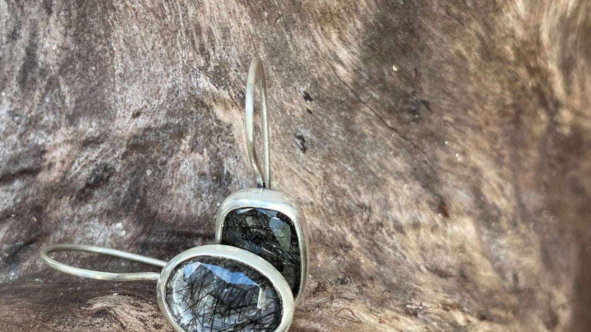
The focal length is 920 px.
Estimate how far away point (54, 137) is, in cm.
13.4
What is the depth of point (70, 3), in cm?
13.2
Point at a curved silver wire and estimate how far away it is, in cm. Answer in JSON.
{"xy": [250, 109], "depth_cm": 12.0}
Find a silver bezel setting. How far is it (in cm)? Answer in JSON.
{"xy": [248, 261], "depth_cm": 11.6}
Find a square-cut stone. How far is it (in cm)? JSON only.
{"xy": [266, 240], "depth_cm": 11.9}
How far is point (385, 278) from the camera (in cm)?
12.5
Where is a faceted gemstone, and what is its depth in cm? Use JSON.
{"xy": [223, 301], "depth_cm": 11.6}
